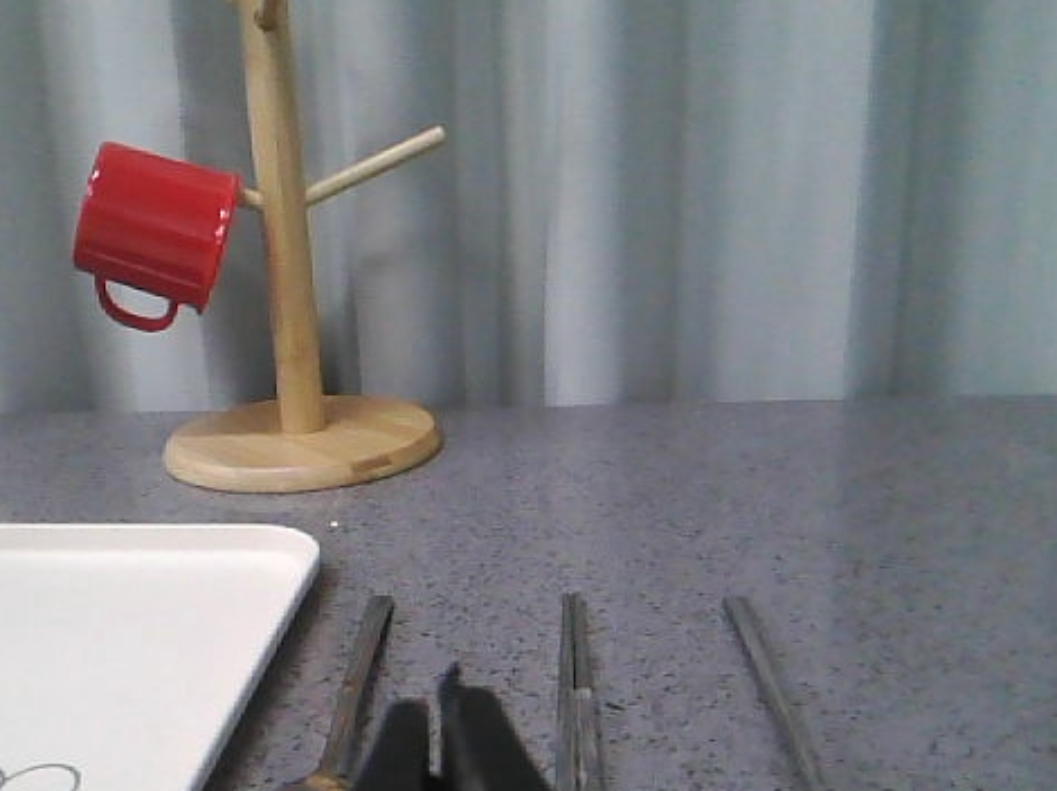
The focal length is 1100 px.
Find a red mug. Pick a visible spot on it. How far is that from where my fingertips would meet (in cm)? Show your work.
Where the fingertips would meet: pixel (450, 779), depth ≈ 11.7 cm
Red mug: pixel (151, 230), depth ≈ 51.9 cm
Ahead = object depth - fingertip depth = 51.9 - 11.7 = 40.2 cm
Right of the fingertips ≈ -12.9 cm
Down from the fingertips ≈ -14.6 cm
Distance = sqrt(ahead^2 + right^2 + down^2) = sqrt(40.2^2 + (-12.9)^2 + (-14.6)^2) = 44.7 cm
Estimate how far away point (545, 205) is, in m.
0.645
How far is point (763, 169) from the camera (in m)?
0.623
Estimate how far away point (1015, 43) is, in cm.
59.1
